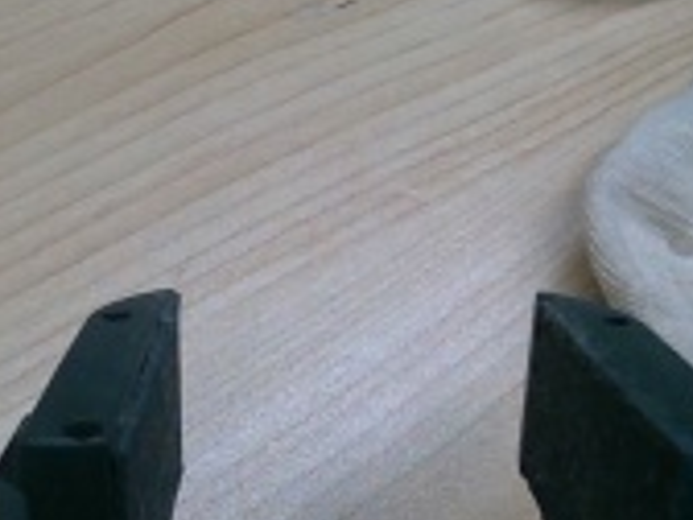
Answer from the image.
Question: How far off is the spot at (311,72) from the spot at (451,109) in inches? Reply in plain English.
Answer: A string stretched from the spot at (451,109) to the spot at (311,72) would measure 1.2 inches.

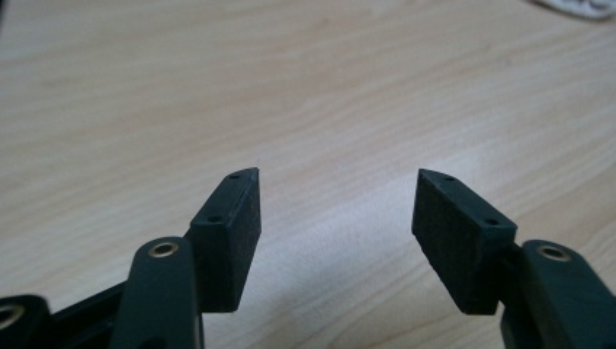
Question: How far off is the spot at (137,18) from the spot at (95,119) in inches? Reply in plain English.
Answer: A string stretched from the spot at (95,119) to the spot at (137,18) would measure 5.2 inches.

